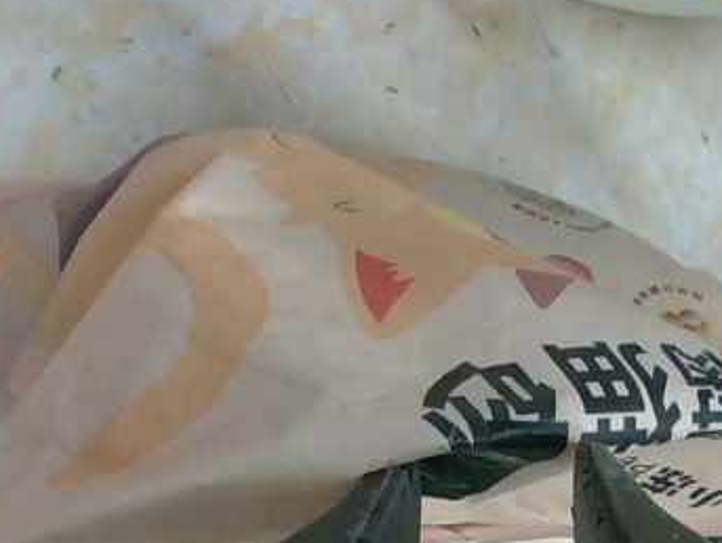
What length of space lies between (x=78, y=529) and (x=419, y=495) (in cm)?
5.8

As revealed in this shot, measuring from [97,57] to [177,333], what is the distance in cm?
16.7

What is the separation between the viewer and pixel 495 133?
0.39 m

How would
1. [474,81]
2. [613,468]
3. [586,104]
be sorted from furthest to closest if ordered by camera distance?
[586,104] > [474,81] > [613,468]

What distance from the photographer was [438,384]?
0.15 meters

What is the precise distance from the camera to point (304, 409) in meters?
0.14

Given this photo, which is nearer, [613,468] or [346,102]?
[613,468]

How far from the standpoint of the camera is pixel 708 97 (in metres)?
0.47

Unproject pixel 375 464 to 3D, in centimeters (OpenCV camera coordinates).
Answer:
(0.2, 3.1, 13.4)

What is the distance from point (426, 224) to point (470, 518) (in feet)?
0.22

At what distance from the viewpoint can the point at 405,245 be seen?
0.18 metres

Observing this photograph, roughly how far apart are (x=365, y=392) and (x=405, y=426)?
0.42 inches

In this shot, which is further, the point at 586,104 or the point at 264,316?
the point at 586,104

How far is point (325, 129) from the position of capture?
0.34 meters

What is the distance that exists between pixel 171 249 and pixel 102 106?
139mm

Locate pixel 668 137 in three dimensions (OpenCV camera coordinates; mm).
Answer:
(171, -76, 449)

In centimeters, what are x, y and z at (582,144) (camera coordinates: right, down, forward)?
(11.2, -6.5, 41.3)

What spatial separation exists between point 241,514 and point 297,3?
0.820ft

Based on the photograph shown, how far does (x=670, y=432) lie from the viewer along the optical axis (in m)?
0.15

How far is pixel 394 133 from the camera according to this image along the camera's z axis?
1.171ft

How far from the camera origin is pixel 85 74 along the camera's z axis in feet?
0.98

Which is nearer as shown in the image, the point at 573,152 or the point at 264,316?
the point at 264,316

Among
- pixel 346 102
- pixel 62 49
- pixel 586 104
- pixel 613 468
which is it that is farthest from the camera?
pixel 586 104
